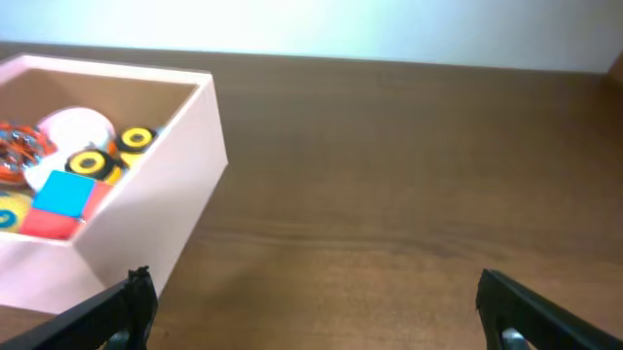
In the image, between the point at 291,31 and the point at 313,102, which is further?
the point at 291,31

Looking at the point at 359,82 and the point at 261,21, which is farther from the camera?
the point at 261,21

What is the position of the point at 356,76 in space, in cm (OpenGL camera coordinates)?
(8.0, 16.3, -52.7)

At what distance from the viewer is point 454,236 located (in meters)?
0.285

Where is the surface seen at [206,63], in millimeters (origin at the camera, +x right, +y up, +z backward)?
(-173, 187, -534)

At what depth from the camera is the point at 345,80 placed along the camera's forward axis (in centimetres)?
51.2

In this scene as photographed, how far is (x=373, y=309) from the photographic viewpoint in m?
0.232

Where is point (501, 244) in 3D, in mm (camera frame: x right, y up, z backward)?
(173, -64, -282)

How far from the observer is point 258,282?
9.57 inches

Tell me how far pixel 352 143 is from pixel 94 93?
278 mm

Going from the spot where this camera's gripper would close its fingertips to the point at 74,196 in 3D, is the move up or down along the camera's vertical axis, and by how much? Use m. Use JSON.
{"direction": "up", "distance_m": 0.021}

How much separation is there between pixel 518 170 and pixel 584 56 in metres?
0.400

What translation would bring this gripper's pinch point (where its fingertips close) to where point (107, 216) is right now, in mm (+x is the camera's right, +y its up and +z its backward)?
(-104, 13, -68)

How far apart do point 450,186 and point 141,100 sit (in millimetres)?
326

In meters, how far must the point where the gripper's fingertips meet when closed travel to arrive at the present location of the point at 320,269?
0.165

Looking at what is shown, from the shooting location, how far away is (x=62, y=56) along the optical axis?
0.531 metres

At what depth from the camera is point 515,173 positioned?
0.358 m

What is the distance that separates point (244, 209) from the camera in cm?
29.8

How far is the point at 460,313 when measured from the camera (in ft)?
0.763

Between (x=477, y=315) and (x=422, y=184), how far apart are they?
14.0cm

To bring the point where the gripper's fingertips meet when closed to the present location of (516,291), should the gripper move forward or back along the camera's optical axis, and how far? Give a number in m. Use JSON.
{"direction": "back", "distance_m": 0.019}

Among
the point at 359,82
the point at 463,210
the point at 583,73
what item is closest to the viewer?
the point at 463,210

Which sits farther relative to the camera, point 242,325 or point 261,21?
point 261,21

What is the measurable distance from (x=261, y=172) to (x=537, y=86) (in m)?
0.509

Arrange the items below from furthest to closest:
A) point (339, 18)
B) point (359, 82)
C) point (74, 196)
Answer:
point (339, 18) > point (359, 82) > point (74, 196)

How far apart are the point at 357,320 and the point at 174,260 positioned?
147 mm

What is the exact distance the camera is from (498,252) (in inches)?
10.83
